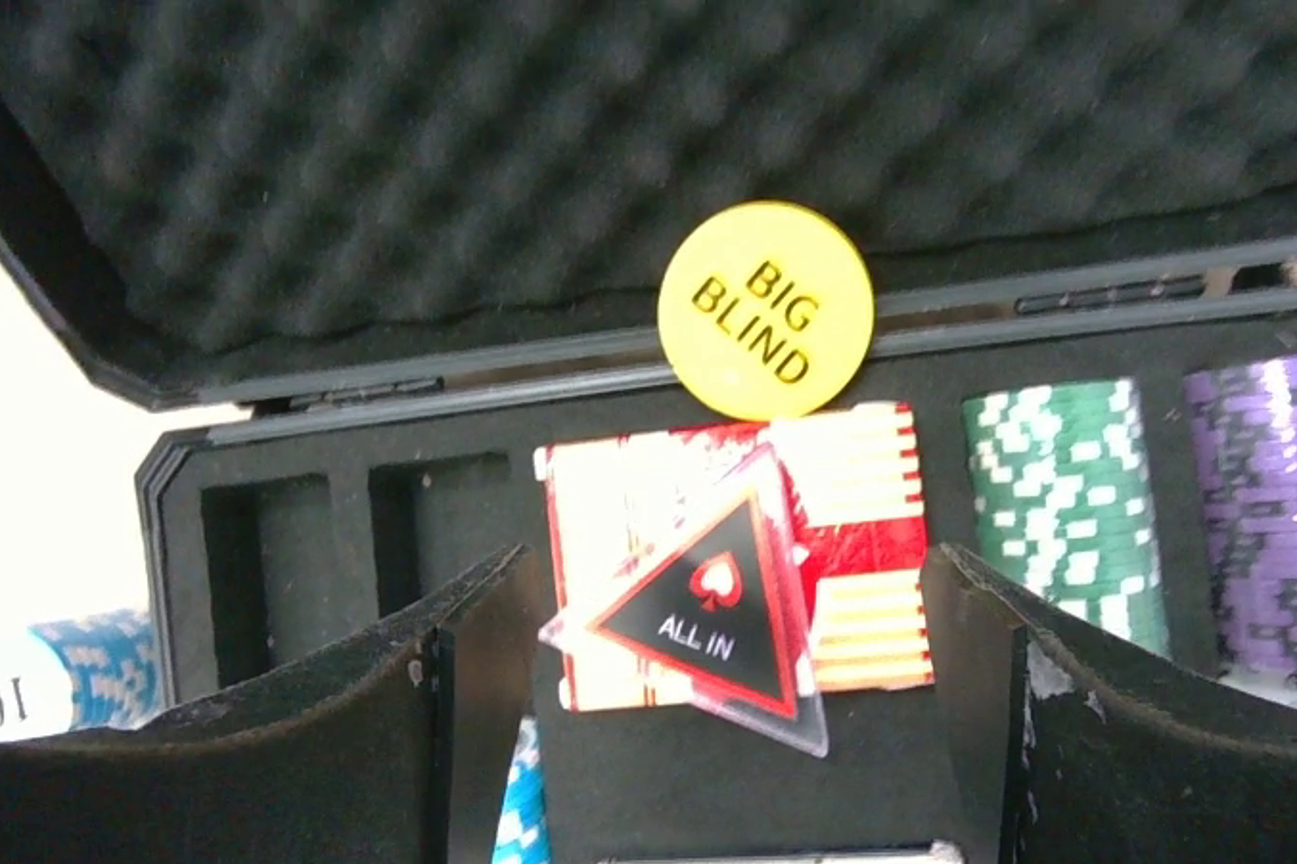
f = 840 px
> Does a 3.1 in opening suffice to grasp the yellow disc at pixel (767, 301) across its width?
yes
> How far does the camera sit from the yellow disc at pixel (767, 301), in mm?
Close to 194 mm.
